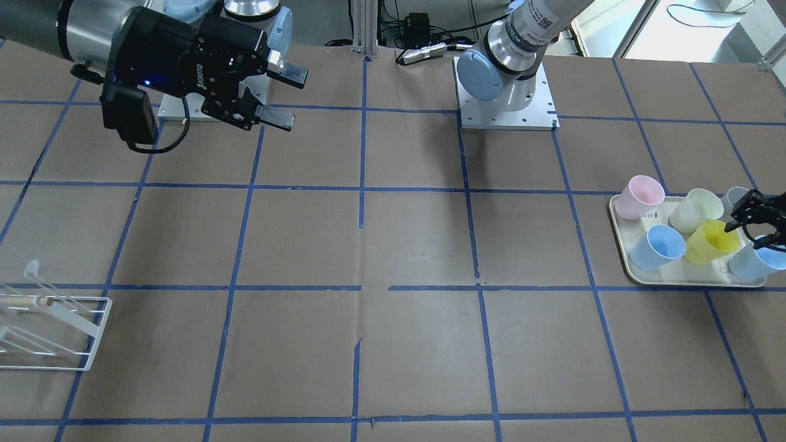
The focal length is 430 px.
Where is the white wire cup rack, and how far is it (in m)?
(42, 328), 0.781 m
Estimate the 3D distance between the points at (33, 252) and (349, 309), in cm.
64.9
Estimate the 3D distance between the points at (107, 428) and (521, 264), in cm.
80.7
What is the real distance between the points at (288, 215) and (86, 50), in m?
0.549
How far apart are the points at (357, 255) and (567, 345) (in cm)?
44.5
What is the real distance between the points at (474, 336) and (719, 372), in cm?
46.2
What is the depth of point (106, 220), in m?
0.902
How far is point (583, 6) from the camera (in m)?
0.707
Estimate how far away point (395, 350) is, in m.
0.796
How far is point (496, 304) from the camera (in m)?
0.848
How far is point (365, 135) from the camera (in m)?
1.042
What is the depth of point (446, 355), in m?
0.796
